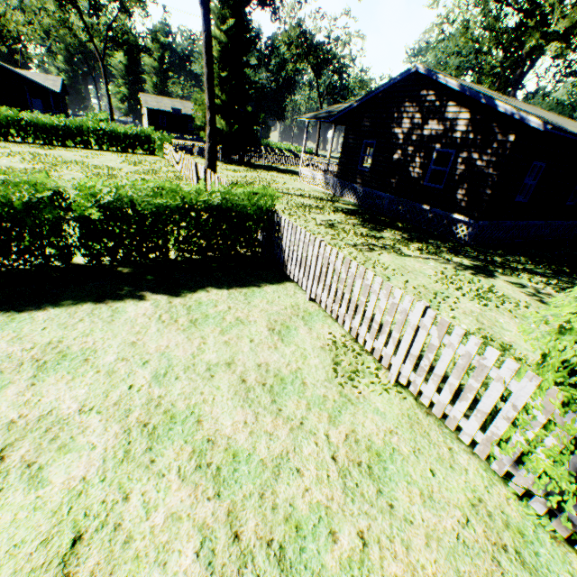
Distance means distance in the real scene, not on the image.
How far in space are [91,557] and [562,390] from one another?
4.10 meters

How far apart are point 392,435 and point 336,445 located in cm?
76

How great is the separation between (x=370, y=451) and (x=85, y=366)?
12.6ft

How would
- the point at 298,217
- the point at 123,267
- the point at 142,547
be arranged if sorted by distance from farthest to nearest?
the point at 298,217 > the point at 123,267 > the point at 142,547

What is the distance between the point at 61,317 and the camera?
4.70 metres

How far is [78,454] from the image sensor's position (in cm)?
289

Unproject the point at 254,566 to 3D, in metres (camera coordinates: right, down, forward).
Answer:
(-0.27, 2.24, 2.32)

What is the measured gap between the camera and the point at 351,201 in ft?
60.9

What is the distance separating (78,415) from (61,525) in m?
1.13

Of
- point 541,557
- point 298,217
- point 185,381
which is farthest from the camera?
point 298,217

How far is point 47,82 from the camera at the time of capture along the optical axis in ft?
142

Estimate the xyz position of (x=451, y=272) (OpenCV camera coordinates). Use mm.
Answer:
(5143, -499, 9117)

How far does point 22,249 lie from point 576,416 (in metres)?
7.96

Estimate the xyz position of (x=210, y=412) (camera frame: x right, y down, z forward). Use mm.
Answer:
(-950, 1511, 3516)

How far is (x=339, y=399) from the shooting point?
396 cm

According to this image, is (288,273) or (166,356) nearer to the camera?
(166,356)

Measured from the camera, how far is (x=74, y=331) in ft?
14.6

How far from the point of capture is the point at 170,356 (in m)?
4.26

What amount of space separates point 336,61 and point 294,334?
2107 inches

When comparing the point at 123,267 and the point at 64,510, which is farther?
the point at 123,267

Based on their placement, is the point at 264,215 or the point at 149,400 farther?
the point at 264,215

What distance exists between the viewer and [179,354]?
4.32m

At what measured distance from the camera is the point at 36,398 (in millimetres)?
3367
